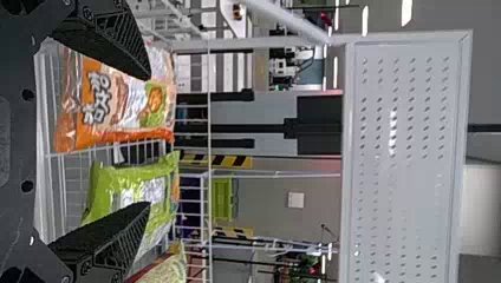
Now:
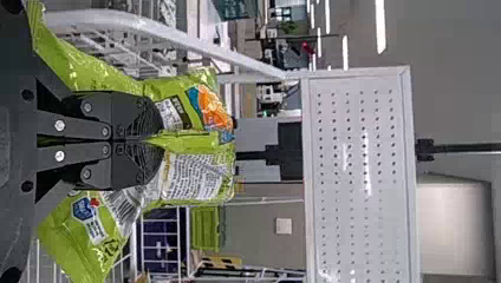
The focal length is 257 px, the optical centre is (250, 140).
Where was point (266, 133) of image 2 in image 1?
[286, 106]
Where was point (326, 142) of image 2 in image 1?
[370, 113]
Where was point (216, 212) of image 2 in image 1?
[230, 184]
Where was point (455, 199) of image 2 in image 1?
[474, 181]
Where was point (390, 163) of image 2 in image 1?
[438, 137]
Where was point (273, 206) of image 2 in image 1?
[286, 181]
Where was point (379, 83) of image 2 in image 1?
[434, 49]
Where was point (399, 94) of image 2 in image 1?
[456, 63]
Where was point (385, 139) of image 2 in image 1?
[435, 112]
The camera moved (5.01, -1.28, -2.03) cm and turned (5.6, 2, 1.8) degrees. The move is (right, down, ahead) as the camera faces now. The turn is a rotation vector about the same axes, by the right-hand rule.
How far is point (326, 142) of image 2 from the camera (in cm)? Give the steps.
Match in image 1: (370, 113)
Lens distortion: small
With the camera's turn undone = (370, 113) rotated by (-5.6, -2, -1.8) degrees = (358, 135)
Shift in x = 358 - 326 = 32 px
Pixels from centre = 358 - 250 = 108 px
Depth = (focal length * move right - pixels from centre * move ahead) / shift = (257 * 5.01 - 108 * (-2.03)) / 32 = (1287.57 - (-219.24)) / 32 = 1506.81 / 32 = 47.1 cm
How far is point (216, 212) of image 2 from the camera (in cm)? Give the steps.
Match in image 1: (230, 184)
Lens distortion: small
With the camera's turn undone = (230, 184) rotated by (-5.6, -2, -1.8) degrees = (222, 211)
Shift in x = 222 - 216 = 6 px, too small to triangulate
Estimated depth ~ 189.3 cm
